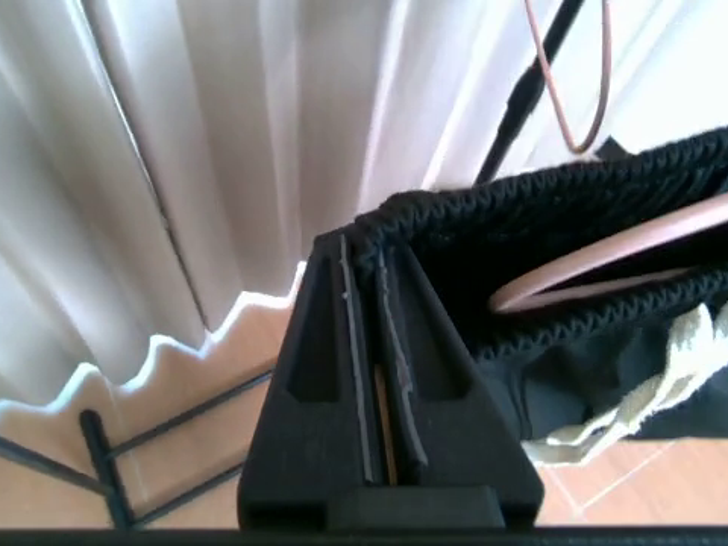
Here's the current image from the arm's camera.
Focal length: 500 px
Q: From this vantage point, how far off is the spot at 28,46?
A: approx. 0.482 m
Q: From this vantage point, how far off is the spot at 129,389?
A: approx. 1.158 m
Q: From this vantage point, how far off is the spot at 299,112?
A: approx. 0.815 m
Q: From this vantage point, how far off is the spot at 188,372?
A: approx. 1.203 m
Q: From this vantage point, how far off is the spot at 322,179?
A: approx. 0.999 m
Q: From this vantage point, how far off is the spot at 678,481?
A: approx. 1.222 m
